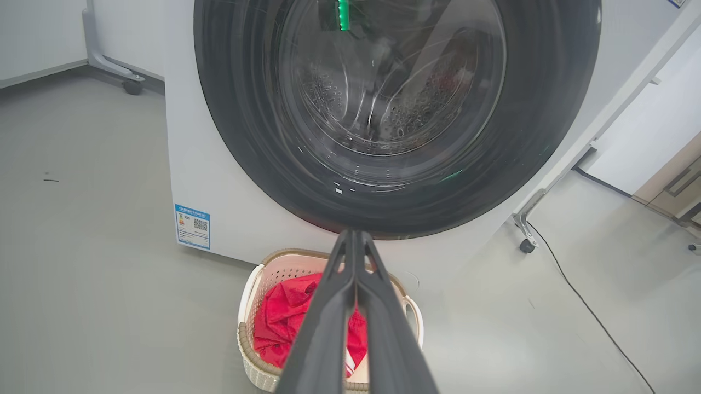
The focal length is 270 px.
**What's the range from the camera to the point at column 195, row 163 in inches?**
16.6 inches.

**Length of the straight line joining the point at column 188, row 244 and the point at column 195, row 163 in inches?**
7.9 inches.

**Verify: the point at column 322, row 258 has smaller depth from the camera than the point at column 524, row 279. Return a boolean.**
True

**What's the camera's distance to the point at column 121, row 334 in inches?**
15.7 inches.

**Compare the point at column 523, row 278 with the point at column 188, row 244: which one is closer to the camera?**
The point at column 188, row 244.

